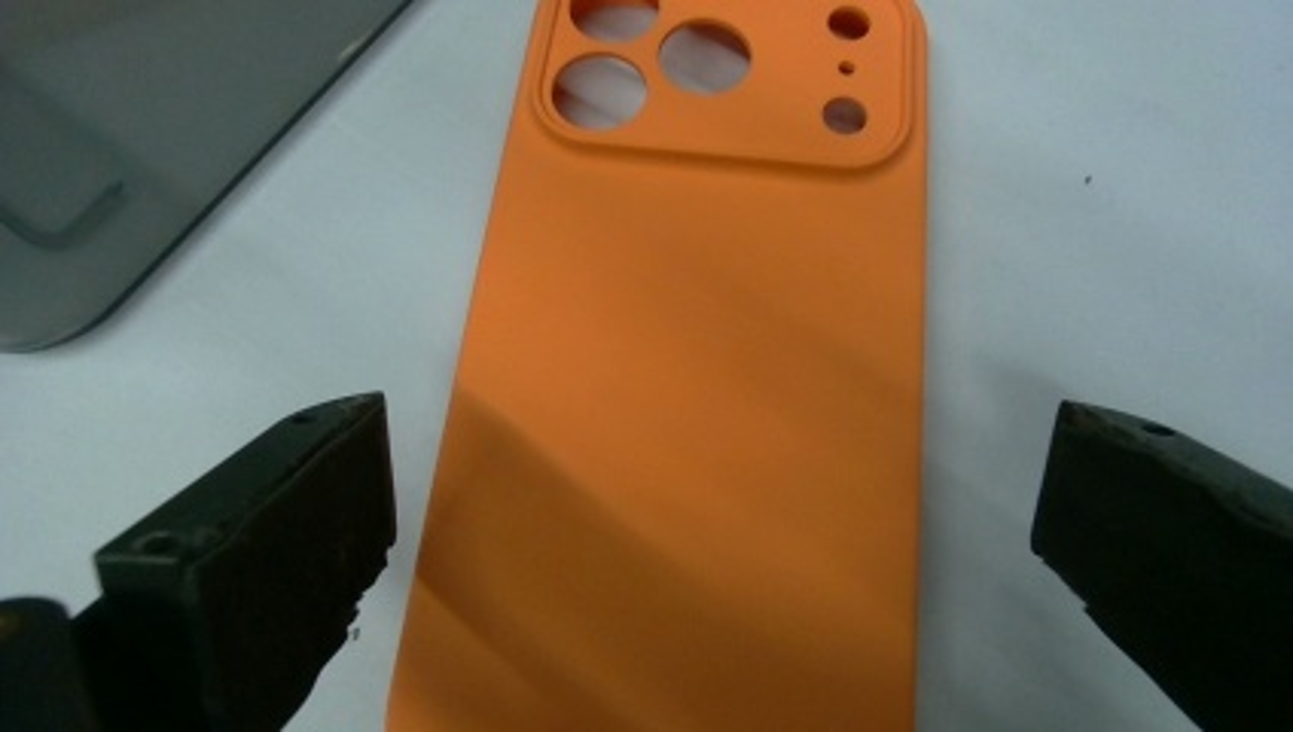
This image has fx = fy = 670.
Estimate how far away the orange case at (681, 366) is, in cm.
10.7
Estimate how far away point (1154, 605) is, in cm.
6.9
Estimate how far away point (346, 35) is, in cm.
13.6
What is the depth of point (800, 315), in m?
0.108
